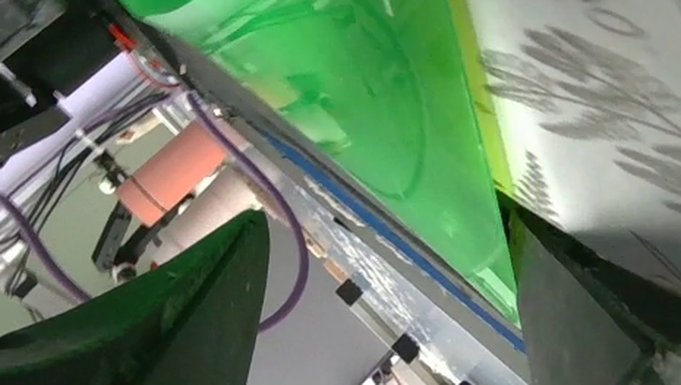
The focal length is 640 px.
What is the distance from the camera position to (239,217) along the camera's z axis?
13.3cm

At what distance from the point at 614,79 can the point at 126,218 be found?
1453 millimetres

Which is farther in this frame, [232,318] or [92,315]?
[232,318]

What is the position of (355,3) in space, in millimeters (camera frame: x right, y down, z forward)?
(2, -28, 92)

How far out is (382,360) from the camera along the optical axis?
2.263 metres

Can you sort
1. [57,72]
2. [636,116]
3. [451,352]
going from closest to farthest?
[636,116] < [57,72] < [451,352]

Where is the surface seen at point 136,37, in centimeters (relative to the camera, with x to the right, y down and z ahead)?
(-12.6, -9.7, 39.8)

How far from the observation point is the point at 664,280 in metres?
0.093

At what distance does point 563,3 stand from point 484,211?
0.069m

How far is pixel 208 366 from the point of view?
0.336 feet

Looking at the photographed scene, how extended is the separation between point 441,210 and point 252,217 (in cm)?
4.2

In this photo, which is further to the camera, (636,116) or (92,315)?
(92,315)

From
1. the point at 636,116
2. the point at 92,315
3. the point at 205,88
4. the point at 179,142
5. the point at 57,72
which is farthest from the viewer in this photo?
the point at 179,142

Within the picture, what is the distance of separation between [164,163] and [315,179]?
0.578 meters

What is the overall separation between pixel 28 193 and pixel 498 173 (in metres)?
0.780

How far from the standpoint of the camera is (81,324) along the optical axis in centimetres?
8.5

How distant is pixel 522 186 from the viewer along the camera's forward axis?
110 mm

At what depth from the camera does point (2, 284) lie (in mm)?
821

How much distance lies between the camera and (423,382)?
84.2 centimetres

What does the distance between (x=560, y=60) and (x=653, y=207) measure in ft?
0.080

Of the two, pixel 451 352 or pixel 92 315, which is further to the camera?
pixel 451 352

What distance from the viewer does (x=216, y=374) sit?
10.7cm

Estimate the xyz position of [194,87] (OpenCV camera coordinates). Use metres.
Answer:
(-0.089, -0.065, 0.392)
